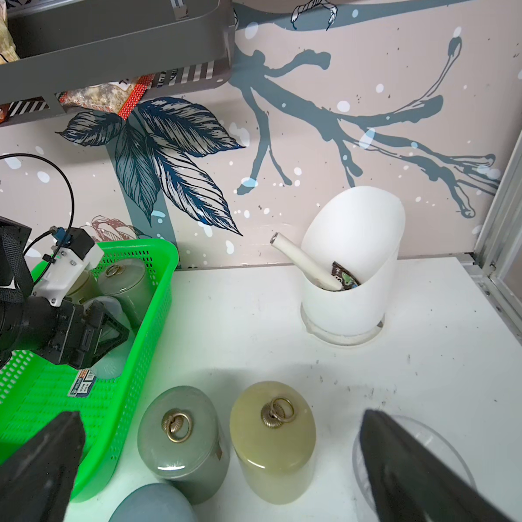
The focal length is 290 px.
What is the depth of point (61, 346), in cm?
32.6
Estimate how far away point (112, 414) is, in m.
0.29
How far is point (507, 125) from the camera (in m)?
0.44
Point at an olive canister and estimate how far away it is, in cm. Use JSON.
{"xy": [271, 419], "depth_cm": 26.4}
